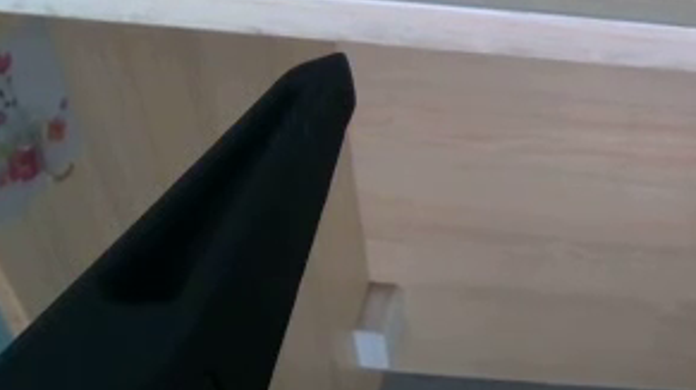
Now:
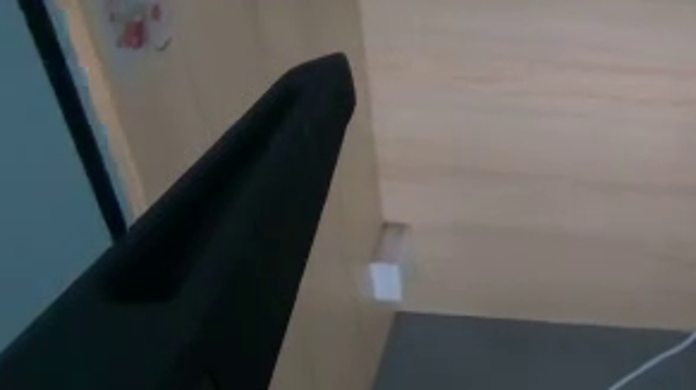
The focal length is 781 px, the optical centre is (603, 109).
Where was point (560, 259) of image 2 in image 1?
[563, 321]
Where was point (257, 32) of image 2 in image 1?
[205, 120]
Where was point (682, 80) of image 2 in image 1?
out of view
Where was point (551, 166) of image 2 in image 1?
[553, 227]
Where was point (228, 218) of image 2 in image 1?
on the gripper
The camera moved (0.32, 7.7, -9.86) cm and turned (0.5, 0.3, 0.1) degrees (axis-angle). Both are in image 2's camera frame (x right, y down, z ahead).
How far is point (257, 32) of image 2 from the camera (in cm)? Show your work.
Match in image 1: (205, 120)
Lens distortion: small
Corrected for the turn = (205, 120) rotated by (-0.5, -0.3, -0.1) degrees = (200, 128)
Shift in y = 128 - 32 = 96 px
Pixels from centre = 128 - 109 = 19 px
Depth = (focal length * move down - pixels from centre * move ahead) / shift = (781 * 7.7 - 19 * (-9.86)) / 96 = (6013.7 - (-187.34)) / 96 = 6201.04 / 96 = 64.6 cm
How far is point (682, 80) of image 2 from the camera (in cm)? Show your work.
Match in image 1: out of view, so can't triangulate
Depth by eye ≈ 95.5 cm
